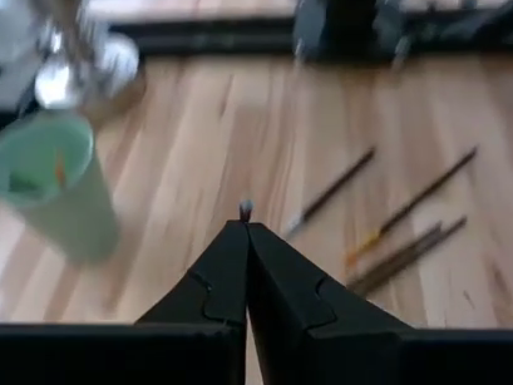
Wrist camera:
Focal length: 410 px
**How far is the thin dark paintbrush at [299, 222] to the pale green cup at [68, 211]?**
Close to 0.184 meters.

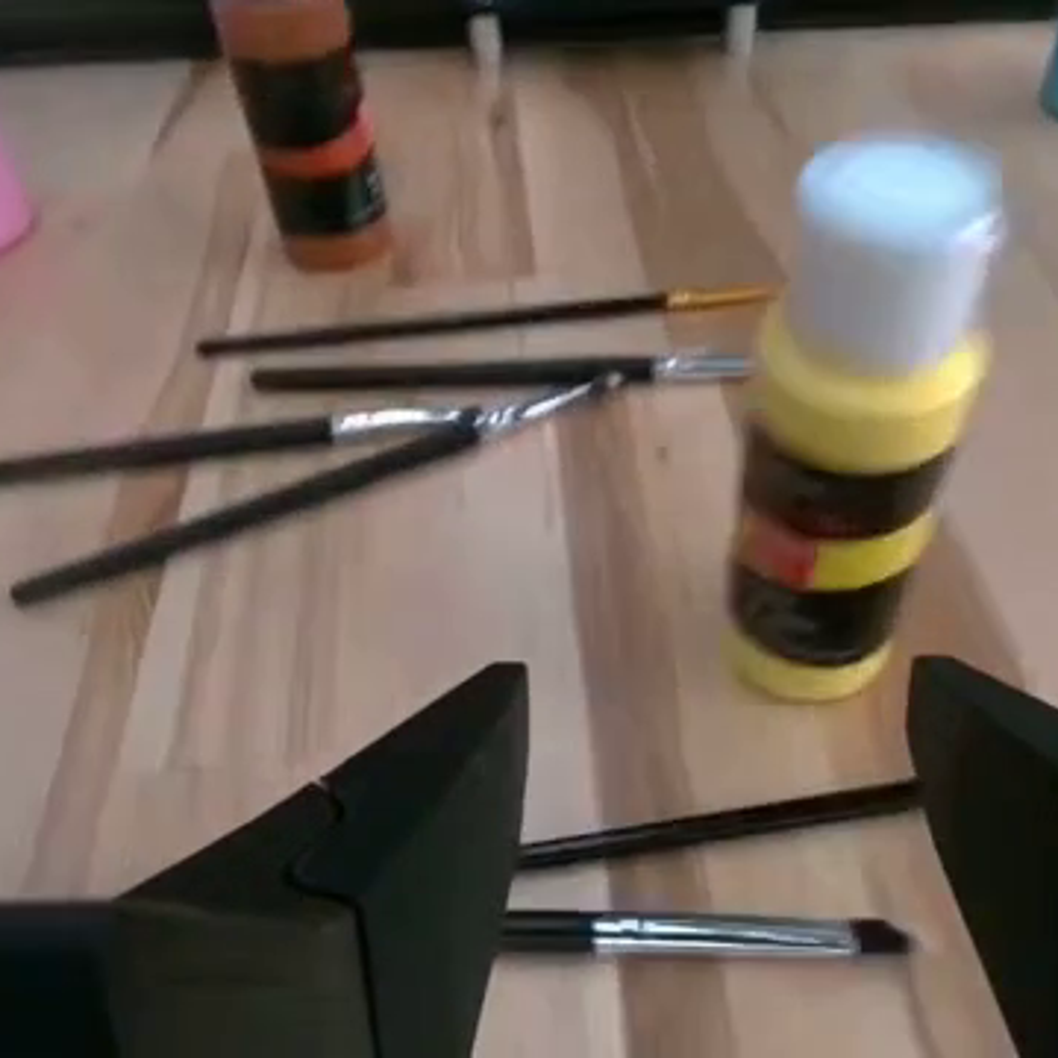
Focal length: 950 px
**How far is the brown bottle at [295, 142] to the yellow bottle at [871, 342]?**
Close to 0.199 meters.

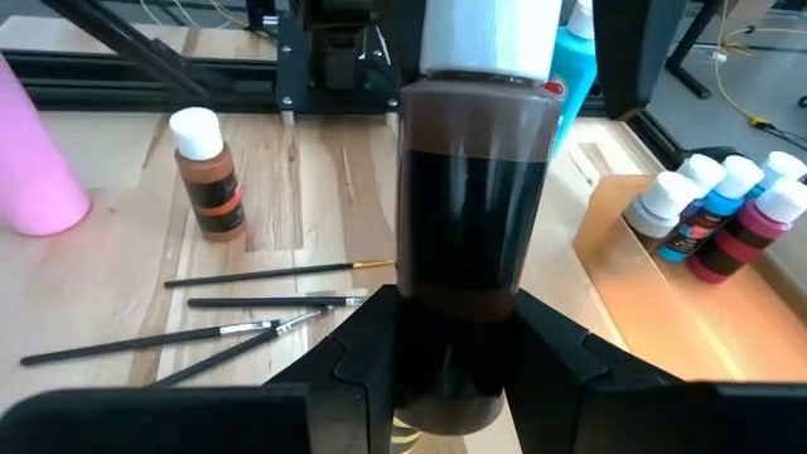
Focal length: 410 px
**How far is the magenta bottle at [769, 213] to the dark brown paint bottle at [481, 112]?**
Close to 0.345 meters.

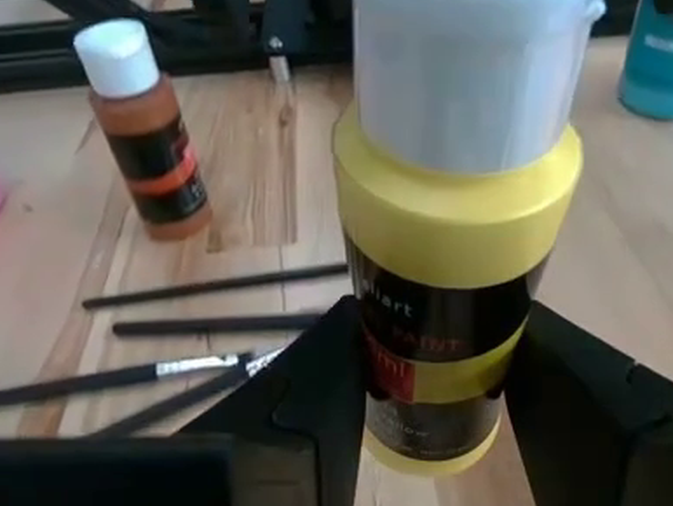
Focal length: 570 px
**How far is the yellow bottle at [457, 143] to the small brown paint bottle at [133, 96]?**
Close to 0.205 meters.

